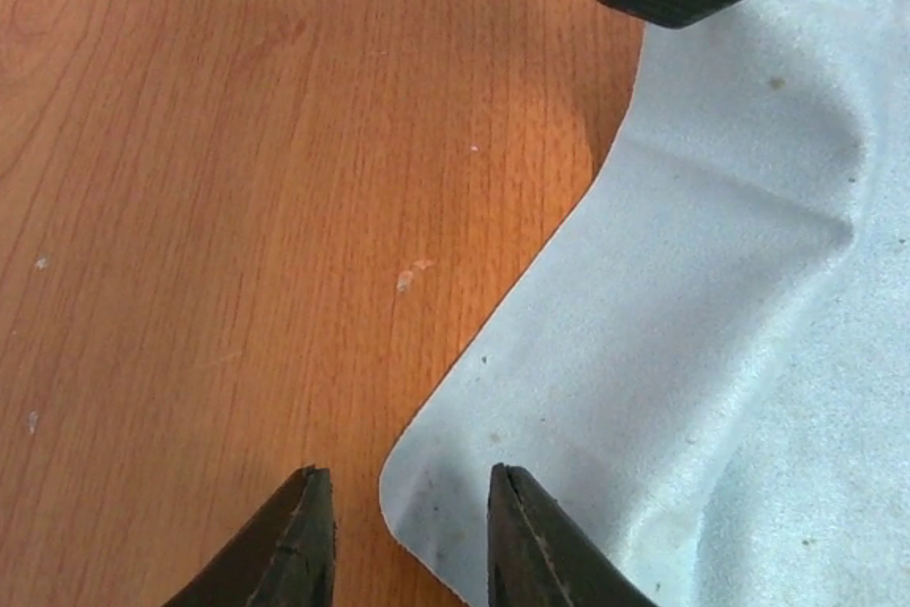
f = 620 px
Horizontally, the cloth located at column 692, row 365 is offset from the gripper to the right.
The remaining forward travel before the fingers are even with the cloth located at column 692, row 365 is 0.021 m.
